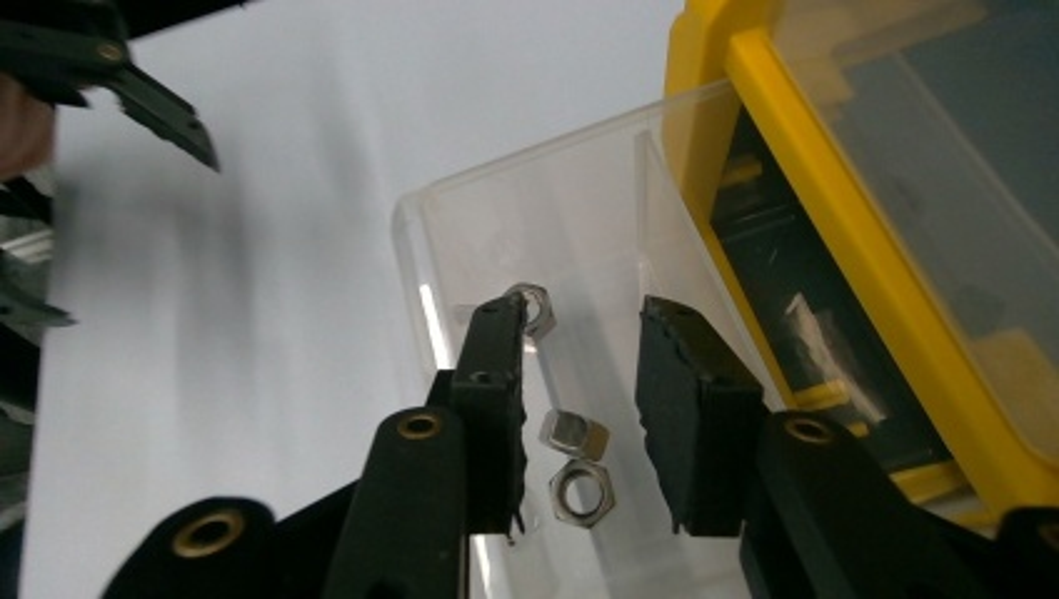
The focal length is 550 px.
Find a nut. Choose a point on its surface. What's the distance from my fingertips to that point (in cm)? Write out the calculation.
Where the fingertips would meet: pixel (571, 331), depth: about 11.2 cm
Nut: pixel (578, 467), depth: about 18.1 cm
Forward = object depth - fingertip depth = 18.1 - 11.2 = 6.9 cm
Right of the fingertips: about 0.8 cm
Down from the fingertips: about 5.0 cm
Straight-line distance = sqrt(forward^2 + right^2 + down^2) = sqrt(6.9^2 + 0.8^2 + 5.0^2) = 8.6 cm
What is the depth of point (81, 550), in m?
0.236
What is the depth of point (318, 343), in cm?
26.2
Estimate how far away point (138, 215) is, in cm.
31.1
